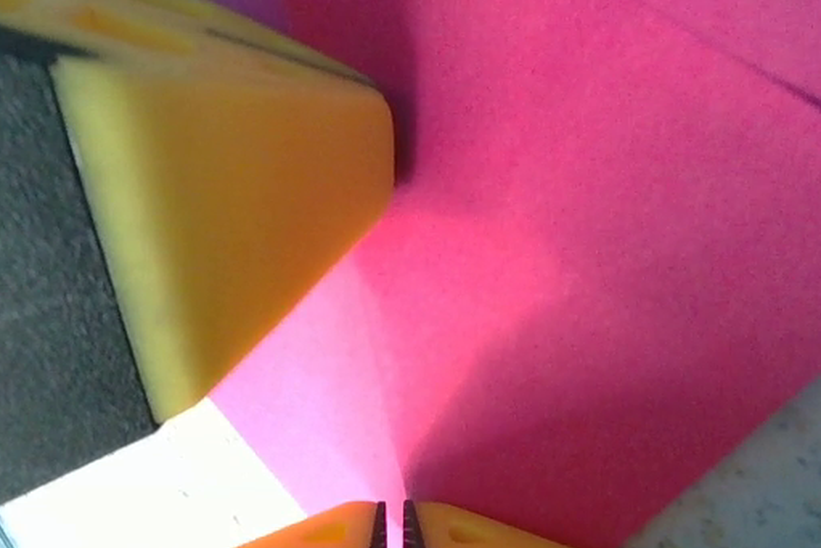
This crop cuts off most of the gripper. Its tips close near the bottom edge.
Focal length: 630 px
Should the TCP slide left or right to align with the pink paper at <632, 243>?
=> right
